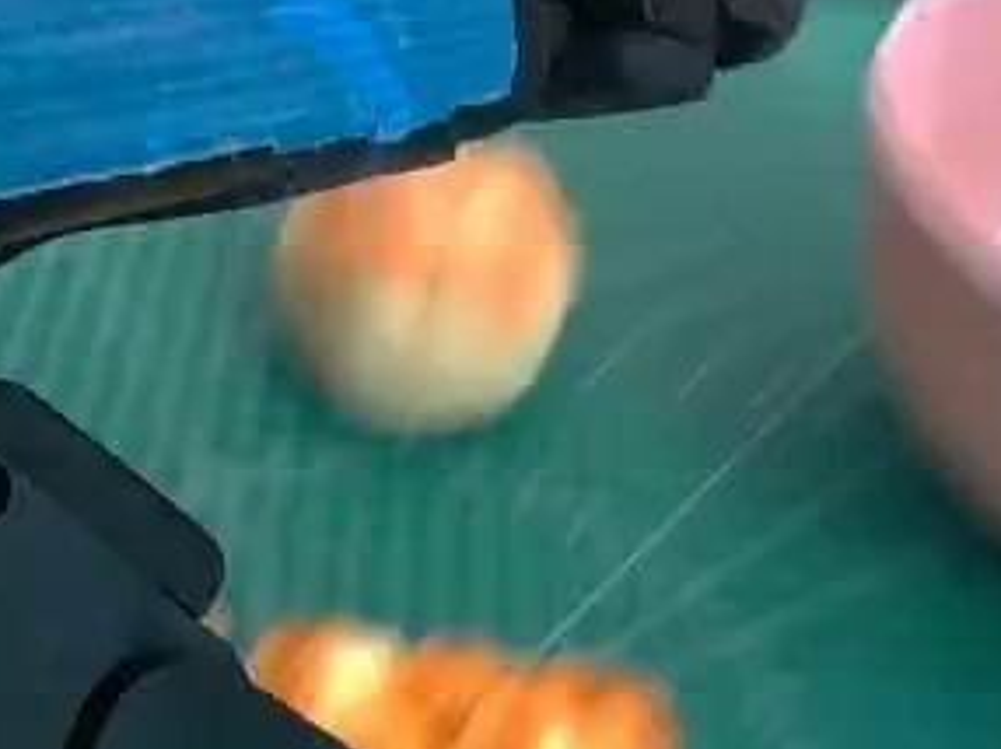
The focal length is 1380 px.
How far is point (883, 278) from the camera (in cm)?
30.5
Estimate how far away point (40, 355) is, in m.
0.329
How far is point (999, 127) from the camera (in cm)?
37.8
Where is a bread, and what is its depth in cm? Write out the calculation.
Position in the image: (425, 285)
Edges: (291, 341), (579, 255)
Size in pixels = √((579 − 291)² + (341 − 255)²) = 301 px
Real size ≈ 7.2 cm
Distance = focal length × real size ÷ size in pixels = 1380 × 7.2 ÷ 301 = 33.0 cm
